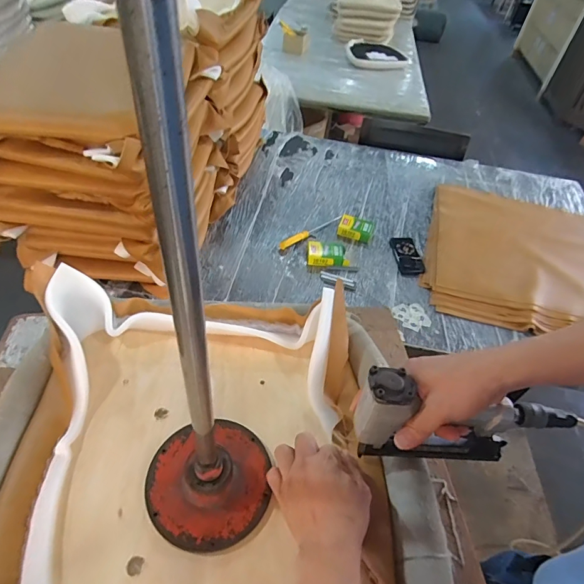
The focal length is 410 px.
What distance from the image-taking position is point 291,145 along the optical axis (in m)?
1.71

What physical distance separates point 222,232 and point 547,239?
3.678 ft

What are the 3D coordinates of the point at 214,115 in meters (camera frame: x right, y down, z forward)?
(-0.219, -0.499, 1.149)

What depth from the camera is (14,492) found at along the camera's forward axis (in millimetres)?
462

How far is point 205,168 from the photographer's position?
1181 millimetres

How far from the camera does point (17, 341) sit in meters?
0.65

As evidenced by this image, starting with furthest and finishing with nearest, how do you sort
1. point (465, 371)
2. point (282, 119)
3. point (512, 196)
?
point (282, 119) > point (512, 196) > point (465, 371)

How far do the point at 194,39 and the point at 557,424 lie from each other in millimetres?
1159

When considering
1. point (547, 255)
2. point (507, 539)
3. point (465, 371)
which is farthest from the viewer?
point (547, 255)

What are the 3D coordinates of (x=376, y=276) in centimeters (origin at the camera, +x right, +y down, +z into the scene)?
(26.2, -4.9, 125.3)

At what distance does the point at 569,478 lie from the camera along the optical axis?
169.8 centimetres

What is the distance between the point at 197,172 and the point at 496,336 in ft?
3.15

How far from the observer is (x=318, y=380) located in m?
0.57

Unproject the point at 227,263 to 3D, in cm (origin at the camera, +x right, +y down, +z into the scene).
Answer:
(-19.7, -8.6, 123.3)

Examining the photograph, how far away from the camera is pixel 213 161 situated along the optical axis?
119.7cm

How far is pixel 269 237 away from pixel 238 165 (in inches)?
12.26

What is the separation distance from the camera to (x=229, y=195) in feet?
4.71

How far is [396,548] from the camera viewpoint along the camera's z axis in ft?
1.53

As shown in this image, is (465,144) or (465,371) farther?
(465,144)

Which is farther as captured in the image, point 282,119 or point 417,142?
point 282,119

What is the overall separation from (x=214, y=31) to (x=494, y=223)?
3.596ft

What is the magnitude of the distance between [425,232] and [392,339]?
2.668 ft

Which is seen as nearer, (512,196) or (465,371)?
(465,371)
